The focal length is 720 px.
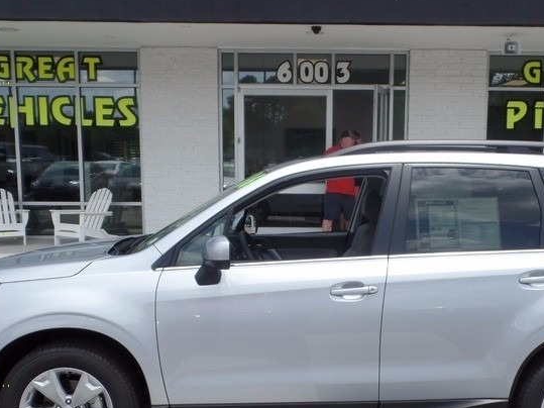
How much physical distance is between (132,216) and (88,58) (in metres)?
2.96

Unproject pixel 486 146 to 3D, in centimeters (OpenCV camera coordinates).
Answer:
(129, -34, 429)

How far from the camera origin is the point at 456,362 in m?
3.85

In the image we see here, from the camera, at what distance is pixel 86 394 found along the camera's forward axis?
12.9ft

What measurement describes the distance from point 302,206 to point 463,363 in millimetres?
2955

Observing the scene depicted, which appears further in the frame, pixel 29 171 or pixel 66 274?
pixel 29 171

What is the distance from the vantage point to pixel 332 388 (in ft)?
12.8

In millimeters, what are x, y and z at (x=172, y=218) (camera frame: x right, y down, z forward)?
(-1855, 287, 13625)

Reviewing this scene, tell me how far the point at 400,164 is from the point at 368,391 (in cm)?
130

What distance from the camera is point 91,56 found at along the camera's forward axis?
1357cm

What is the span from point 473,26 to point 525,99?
131 inches

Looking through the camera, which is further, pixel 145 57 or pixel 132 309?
pixel 145 57

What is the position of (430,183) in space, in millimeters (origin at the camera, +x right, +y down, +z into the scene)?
(906, -117, 4099)

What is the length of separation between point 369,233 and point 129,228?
10.3 meters

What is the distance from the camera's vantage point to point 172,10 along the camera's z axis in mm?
10395

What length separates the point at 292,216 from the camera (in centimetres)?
671

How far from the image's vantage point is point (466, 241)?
400cm

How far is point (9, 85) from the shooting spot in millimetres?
13677

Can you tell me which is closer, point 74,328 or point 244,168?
point 74,328

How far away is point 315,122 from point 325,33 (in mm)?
2015

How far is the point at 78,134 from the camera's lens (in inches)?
537
